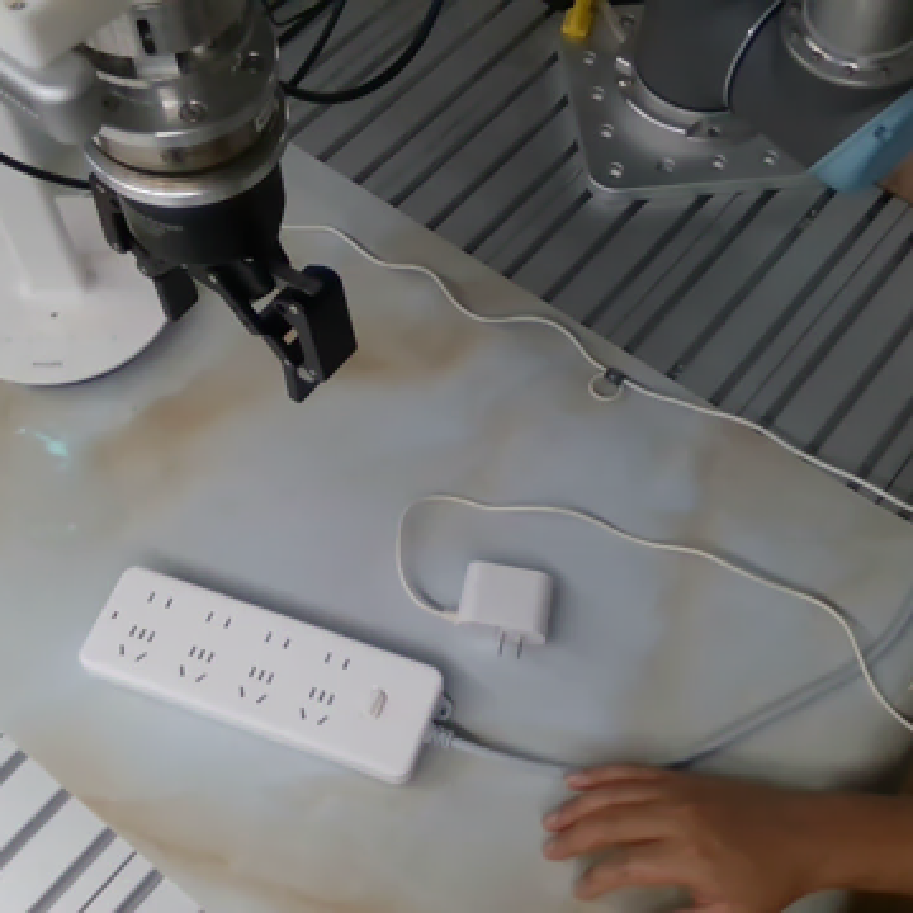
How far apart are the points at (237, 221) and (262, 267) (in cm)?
3.4
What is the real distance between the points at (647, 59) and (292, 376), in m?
0.538
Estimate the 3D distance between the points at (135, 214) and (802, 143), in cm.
57.1
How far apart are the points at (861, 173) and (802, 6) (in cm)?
13.1
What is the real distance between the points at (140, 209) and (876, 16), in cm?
53.1
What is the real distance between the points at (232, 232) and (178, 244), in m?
0.024
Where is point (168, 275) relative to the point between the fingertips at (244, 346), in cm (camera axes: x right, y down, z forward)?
-3.8, -3.7, -1.7
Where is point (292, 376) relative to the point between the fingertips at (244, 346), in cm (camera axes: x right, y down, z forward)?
3.3, 2.0, -4.2
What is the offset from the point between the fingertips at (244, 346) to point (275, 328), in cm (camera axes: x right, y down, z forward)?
2.8, -0.2, -7.0
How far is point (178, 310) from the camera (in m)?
0.656
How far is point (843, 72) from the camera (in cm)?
82.7
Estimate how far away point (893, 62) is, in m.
0.818
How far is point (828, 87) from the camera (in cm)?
84.1
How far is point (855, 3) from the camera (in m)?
0.780
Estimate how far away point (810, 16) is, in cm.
82.1
